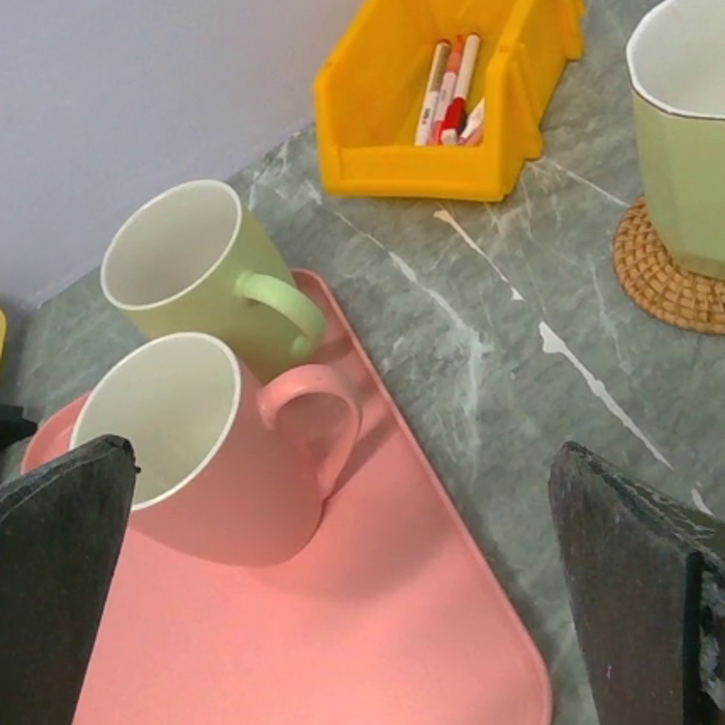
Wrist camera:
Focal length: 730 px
(1) Hand placement for shoving the pink mug toward the gripper: right or left side of it, from the camera's view? Format: JSON
Solution: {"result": "left"}
(2) Turned upside down, would this picture show the pink mug on the gripper's left? Format: JSON
Solution: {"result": "no"}
